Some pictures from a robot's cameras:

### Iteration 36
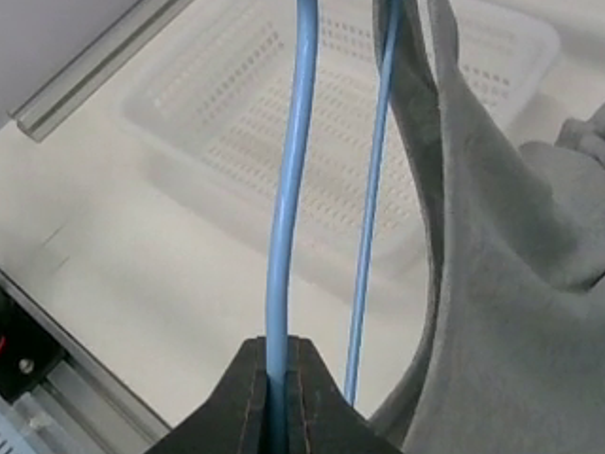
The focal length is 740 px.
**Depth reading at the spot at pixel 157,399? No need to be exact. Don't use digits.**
Sixty-two centimetres.

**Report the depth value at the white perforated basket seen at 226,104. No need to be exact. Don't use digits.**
Seventy-nine centimetres.

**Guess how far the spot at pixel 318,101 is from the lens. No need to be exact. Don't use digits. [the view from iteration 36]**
Seventy-eight centimetres.


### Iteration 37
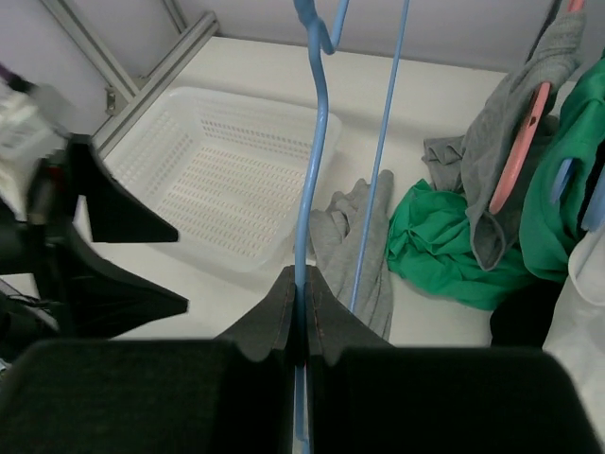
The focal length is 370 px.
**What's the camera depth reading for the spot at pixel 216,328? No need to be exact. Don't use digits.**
Fifty-two centimetres.

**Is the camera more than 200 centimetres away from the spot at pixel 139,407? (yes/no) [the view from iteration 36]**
No.


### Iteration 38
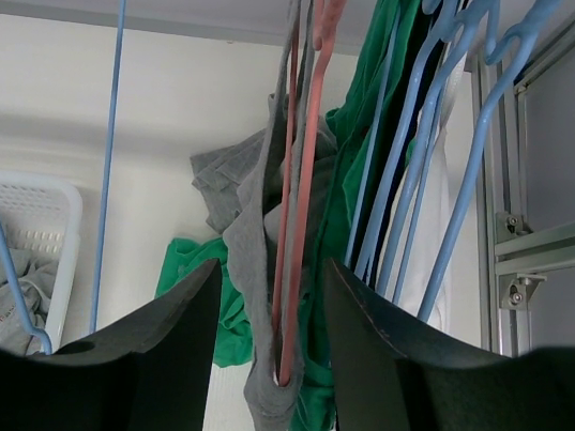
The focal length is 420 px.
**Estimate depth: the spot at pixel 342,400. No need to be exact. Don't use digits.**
Eleven centimetres.

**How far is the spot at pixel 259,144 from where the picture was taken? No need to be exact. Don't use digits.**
Fifty-five centimetres.

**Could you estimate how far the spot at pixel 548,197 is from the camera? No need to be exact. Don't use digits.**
Fifty-seven centimetres.


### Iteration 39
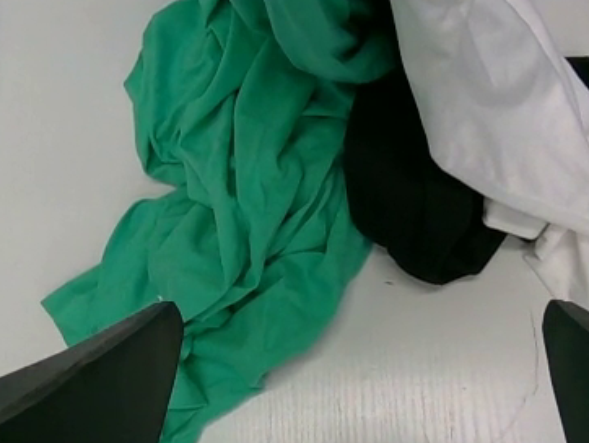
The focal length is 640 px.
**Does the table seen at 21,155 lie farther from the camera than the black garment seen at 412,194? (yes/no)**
Yes.

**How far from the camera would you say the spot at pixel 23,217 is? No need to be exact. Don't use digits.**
Forty-four centimetres.

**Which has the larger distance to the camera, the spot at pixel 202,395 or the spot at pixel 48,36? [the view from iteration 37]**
The spot at pixel 48,36.

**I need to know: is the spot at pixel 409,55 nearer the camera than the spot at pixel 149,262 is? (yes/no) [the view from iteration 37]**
No.

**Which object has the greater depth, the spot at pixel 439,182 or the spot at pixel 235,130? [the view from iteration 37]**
The spot at pixel 235,130.

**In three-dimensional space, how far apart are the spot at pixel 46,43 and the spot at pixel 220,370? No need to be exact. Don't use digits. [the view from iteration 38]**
Fifty-three centimetres.

